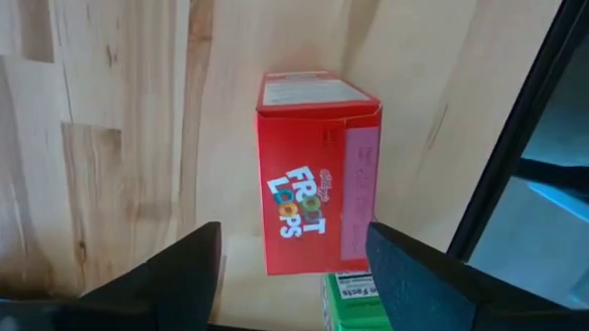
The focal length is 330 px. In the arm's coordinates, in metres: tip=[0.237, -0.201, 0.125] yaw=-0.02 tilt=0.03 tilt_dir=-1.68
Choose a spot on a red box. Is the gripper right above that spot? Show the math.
Red box: at (304, 189)
Where the gripper would land: (295, 217)
Offset right in the image ≈ 0.003 m
Offset up in the image ≈ 0.011 m
Image right, in the arm's axes = (cos(yaw), sin(yaw)) = (cos(-0.02), sin(-0.02)) = (1.000, -0.020)
Image up, in the arm's axes = (-sin(yaw), cos(yaw)) = (0.020, 1.000)
Move = offset right × image right + offset up × image up = 0.003 × (1.000, -0.020) + 0.011 × (0.020, 1.000) = (0.003, 0.011) m
Goal = tip + move = (0.237, -0.201) + (0.003, 0.011) = (0.240, -0.190) m
Length of the move = √(0.003² + 0.011²) = 0.011 m
Lined up (within 0.02 m)? 0.011 < 0.02, so yes
